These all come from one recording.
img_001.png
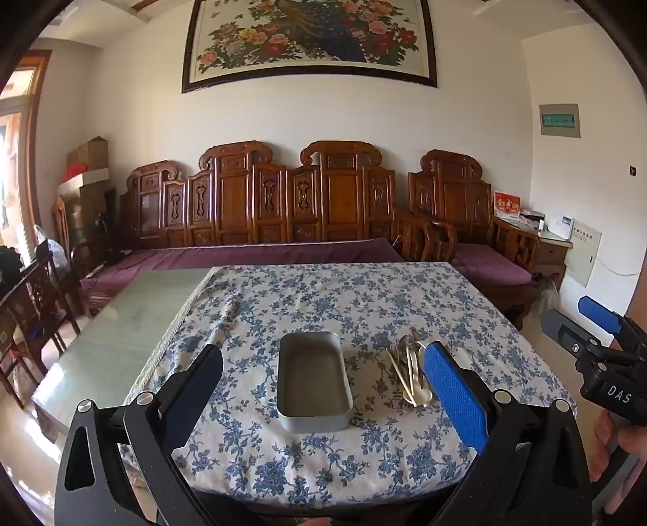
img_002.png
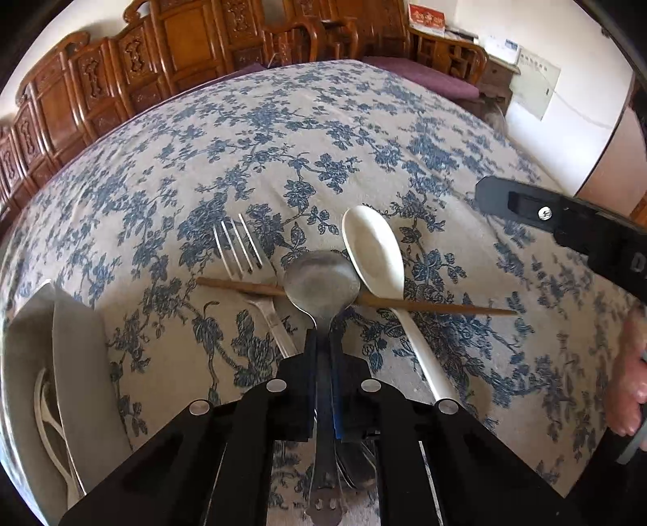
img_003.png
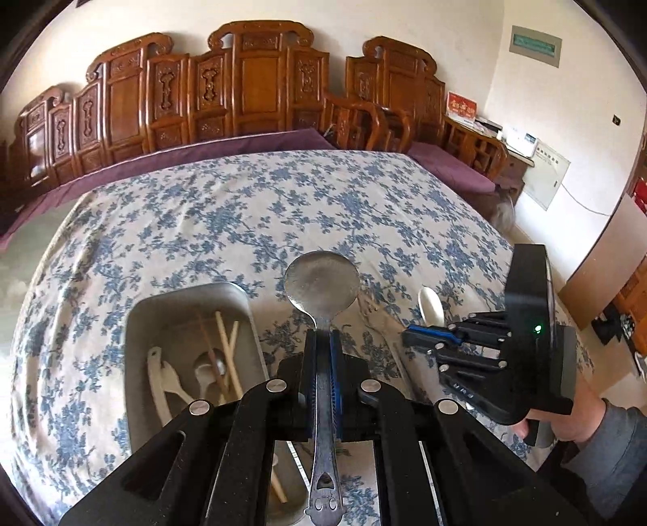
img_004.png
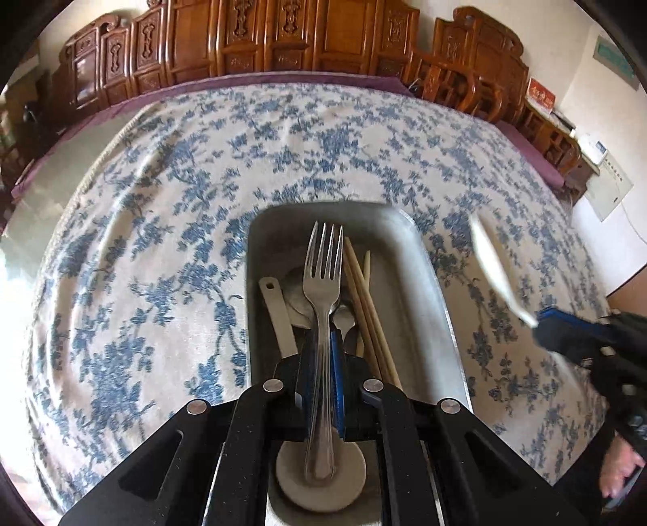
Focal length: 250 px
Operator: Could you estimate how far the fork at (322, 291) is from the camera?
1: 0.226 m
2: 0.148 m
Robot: 2: 0.148 m
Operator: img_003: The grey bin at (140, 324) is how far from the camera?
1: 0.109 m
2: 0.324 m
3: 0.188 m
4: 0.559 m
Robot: 3: 0.188 m
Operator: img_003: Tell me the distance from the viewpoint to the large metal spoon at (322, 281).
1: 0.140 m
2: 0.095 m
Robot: 1: 0.140 m
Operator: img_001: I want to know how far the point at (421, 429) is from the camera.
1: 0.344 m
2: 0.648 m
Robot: 1: 0.344 m
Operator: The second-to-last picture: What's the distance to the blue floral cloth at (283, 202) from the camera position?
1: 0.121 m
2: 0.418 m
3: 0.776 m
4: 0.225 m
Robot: 2: 0.418 m
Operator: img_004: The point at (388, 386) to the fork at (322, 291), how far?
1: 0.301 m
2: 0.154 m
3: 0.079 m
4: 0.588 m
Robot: 3: 0.079 m
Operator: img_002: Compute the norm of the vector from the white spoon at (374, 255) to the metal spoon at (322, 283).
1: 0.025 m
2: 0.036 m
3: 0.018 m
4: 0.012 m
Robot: 2: 0.036 m
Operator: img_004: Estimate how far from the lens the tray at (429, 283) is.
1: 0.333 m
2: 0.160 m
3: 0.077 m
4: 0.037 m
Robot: 2: 0.160 m
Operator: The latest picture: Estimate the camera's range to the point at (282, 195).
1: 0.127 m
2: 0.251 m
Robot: 2: 0.251 m
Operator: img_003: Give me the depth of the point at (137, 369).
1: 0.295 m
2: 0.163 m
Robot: 2: 0.163 m
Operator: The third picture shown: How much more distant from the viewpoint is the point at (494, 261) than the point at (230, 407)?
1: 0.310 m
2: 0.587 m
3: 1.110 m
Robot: 1: 0.310 m
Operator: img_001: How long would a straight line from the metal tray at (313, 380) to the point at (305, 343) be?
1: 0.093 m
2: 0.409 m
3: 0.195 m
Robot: 1: 0.093 m
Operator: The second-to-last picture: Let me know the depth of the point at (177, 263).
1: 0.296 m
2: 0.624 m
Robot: 1: 0.296 m
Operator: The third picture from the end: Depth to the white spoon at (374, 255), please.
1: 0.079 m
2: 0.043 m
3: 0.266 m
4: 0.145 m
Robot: 4: 0.145 m
